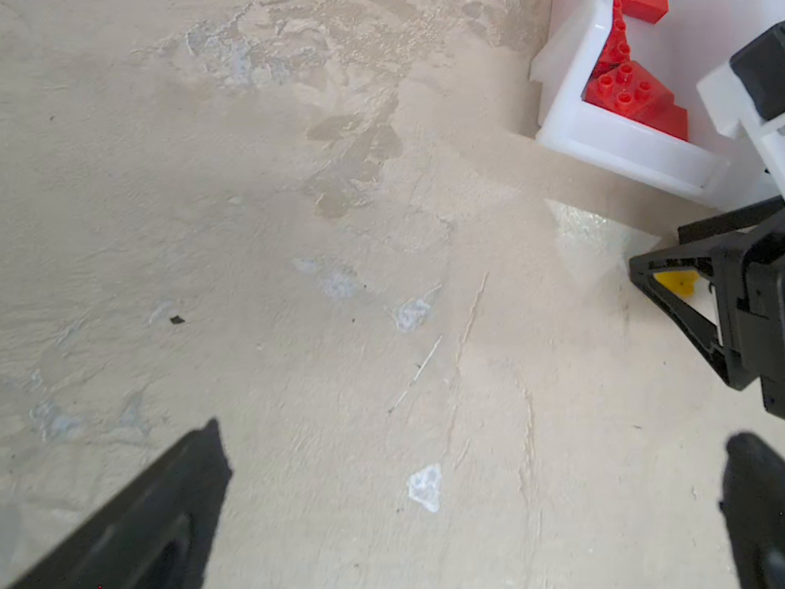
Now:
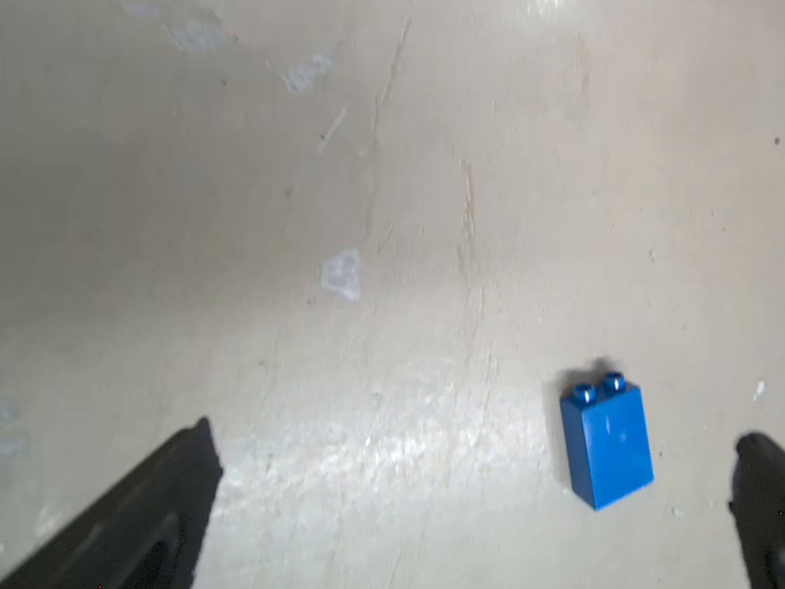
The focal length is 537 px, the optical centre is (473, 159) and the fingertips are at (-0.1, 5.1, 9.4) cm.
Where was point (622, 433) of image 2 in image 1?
out of view
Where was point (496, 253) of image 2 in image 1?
[552, 478]
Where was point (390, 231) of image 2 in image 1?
[465, 451]
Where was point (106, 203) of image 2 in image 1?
[263, 412]
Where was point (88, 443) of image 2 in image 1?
out of view
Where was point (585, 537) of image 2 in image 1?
out of view
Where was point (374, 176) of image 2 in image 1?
[455, 401]
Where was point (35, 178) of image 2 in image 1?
[220, 389]
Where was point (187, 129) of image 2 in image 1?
[324, 355]
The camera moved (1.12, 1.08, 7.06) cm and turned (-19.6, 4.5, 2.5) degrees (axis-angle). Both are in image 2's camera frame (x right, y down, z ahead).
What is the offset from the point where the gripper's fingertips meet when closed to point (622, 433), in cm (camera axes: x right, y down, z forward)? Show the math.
Match in image 1: out of view, so can't triangulate
Depth ≈ 22.2 cm
Right of the camera ≈ 6.2 cm
Down from the camera ≈ 10.6 cm
From the fingertips = (right, down, depth) - fingertips = (6.2, 10.6, 22.2) - (-0.1, 5.1, 9.4) = (6.3, 5.5, 12.8) cm
Between the fingers? no
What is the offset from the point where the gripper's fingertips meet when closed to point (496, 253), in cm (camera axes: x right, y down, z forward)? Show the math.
Match in image 1: (552, 478)
Lens distortion: small, but non-square pixels can throw off triangulation
Depth ≈ 22.1 cm
Right of the camera ≈ 0.9 cm
Down from the camera ≈ 3.6 cm
From the fingertips = (right, down, depth) - fingertips = (0.9, 3.6, 22.1) - (-0.1, 5.1, 9.4) = (1.0, -1.5, 12.7) cm
Between the fingers? no
